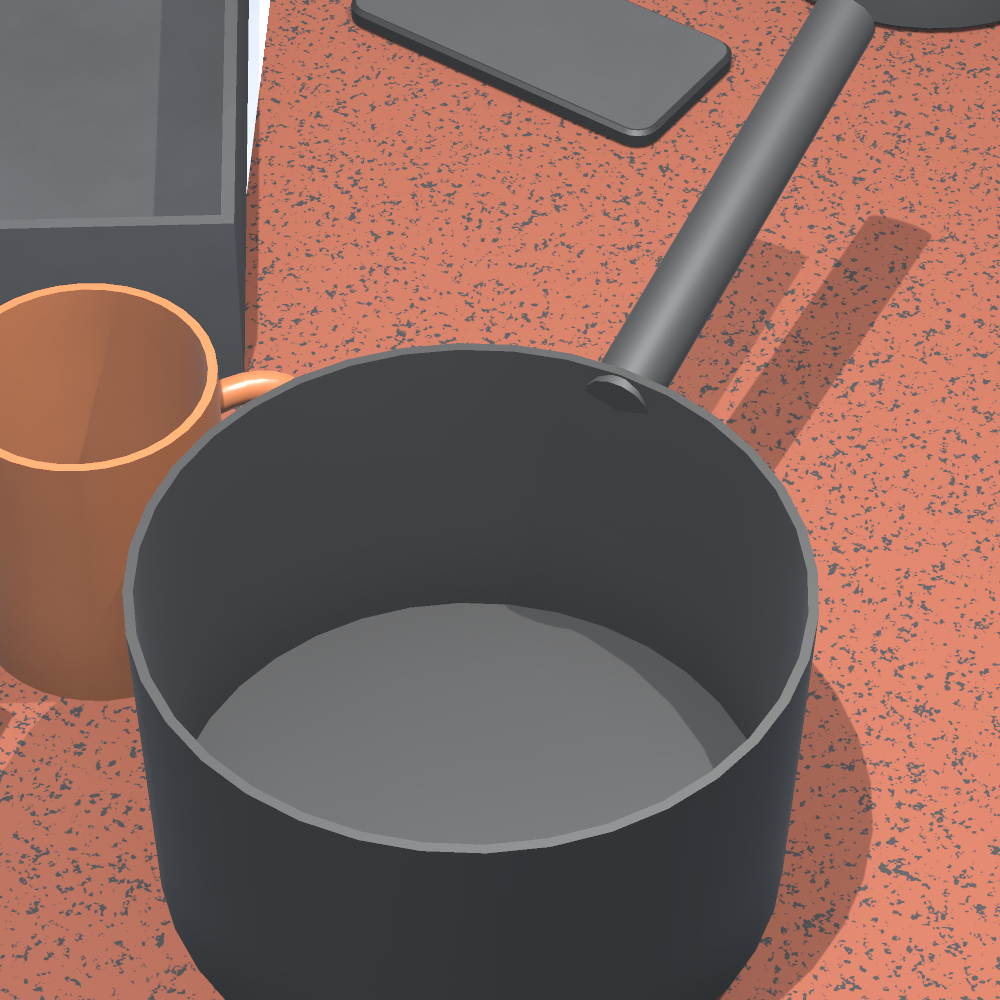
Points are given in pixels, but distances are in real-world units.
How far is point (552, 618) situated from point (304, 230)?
0.705 ft

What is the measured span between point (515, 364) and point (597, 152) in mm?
258

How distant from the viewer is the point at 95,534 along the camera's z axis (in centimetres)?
109.0

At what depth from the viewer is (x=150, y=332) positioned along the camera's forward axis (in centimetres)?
113.4

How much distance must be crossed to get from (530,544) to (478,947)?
196 millimetres

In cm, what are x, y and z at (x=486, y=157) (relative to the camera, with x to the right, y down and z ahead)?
(-0.5, -12.8, 133.4)

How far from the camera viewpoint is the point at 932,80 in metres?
1.368

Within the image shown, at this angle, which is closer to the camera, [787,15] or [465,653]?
[465,653]

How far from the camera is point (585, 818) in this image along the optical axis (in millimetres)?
1107

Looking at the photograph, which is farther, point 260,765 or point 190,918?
point 260,765

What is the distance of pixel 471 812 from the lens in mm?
1108

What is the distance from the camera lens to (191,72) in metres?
1.363

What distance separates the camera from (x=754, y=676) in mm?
1108

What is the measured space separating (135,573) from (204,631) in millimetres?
85

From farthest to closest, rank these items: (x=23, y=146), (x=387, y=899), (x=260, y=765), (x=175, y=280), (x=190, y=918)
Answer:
1. (x=23, y=146)
2. (x=175, y=280)
3. (x=260, y=765)
4. (x=190, y=918)
5. (x=387, y=899)

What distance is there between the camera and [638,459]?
3.623 feet

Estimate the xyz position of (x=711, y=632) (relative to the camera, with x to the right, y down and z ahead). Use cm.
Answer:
(6.7, 4.2, 112.5)
